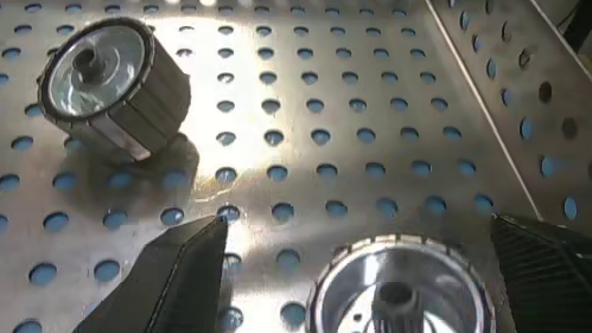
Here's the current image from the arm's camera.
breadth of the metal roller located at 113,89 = 41 millimeters
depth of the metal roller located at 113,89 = 122 millimeters
